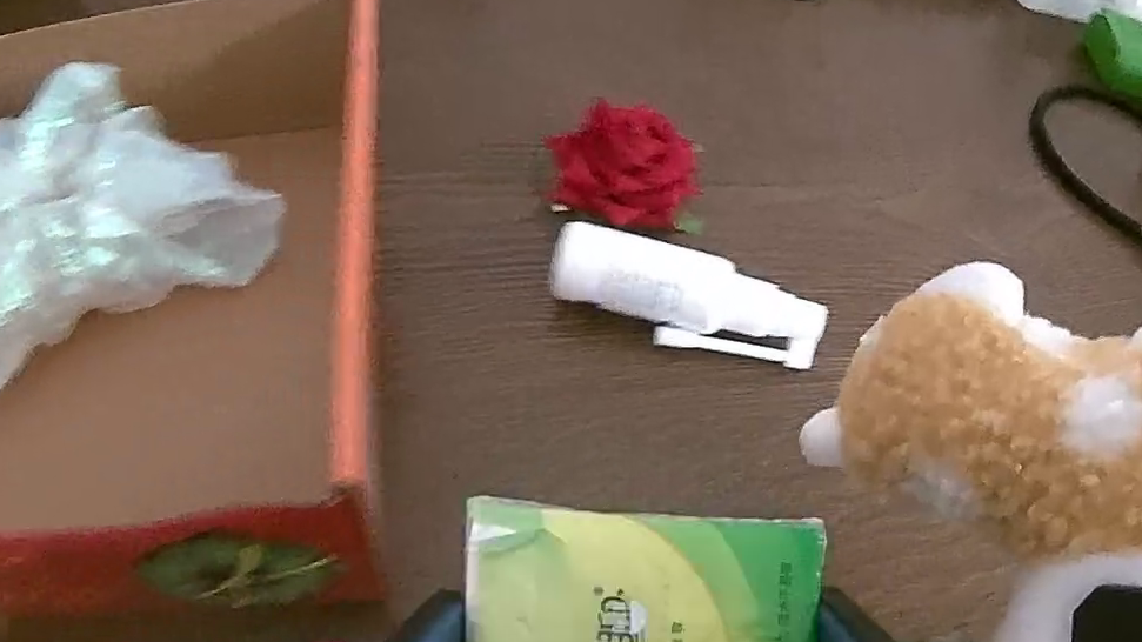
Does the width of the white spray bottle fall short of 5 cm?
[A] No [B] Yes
B
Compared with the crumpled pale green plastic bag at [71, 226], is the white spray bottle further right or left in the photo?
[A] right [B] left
A
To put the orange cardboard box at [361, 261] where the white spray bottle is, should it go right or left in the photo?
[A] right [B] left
A
